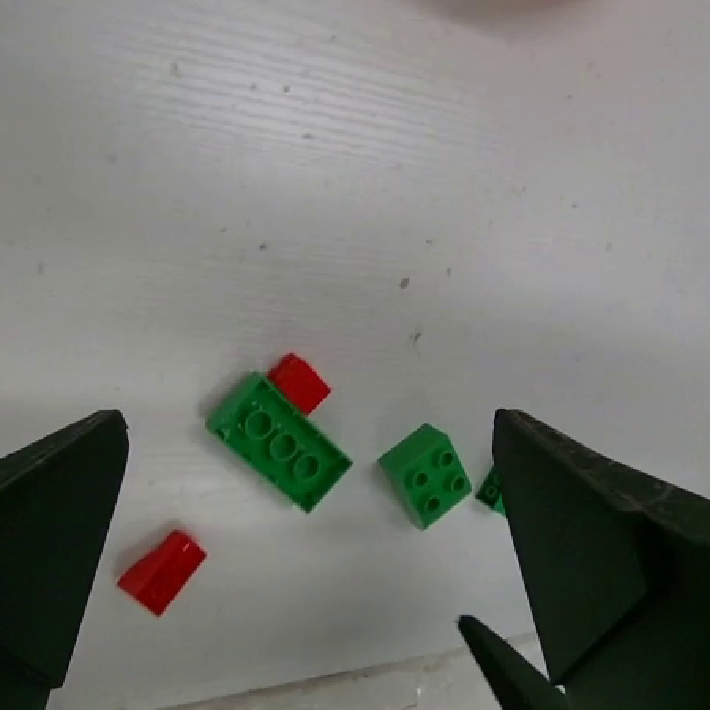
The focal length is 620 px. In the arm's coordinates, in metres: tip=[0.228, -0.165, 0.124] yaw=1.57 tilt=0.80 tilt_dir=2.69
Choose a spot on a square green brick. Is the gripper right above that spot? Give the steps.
Square green brick: at (425, 472)
Spot straight below the gripper: (198, 346)
Gap right in the picture ≈ 0.099 m
Gap up in the picture ≈ -0.065 m
Picture right, in the arm's axes = (cos(yaw), sin(yaw)) = (cos(1.57), sin(1.57)) = (0.001, 1.000)
Picture up, in the arm's axes = (-sin(yaw), cos(yaw)) = (-1.000, 0.001)
Move = gap right * picture right + gap up * picture up = 0.099 * (0.001, 1.000) + (-0.065) * (-1.000, 0.001) = (0.065, 0.099) m
New position = tip + move = (0.228, -0.165) + (0.065, 0.099) = (0.293, -0.066) m
Length of the move = sqrt(0.065^2 + 0.099^2) = 0.118 m
Lined up (within 0.02 m)? 0.118 >= 0.02, so no
